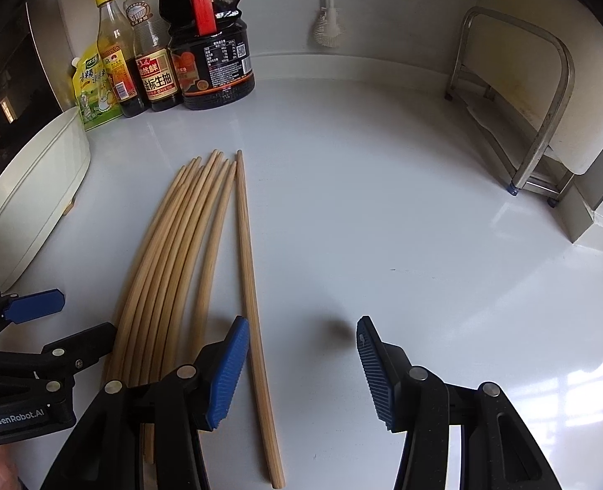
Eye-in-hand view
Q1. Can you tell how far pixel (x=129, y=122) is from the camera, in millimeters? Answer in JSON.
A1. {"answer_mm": 305}

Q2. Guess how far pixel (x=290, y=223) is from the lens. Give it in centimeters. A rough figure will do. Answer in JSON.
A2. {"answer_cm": 17}

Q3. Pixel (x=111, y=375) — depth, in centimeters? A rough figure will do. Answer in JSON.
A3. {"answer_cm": 10}

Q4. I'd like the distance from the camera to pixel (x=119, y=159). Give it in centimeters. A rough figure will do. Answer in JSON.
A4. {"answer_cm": 24}

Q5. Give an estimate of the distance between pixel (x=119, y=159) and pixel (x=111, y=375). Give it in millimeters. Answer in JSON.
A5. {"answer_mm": 249}

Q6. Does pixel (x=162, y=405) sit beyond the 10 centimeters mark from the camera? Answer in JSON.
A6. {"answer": false}

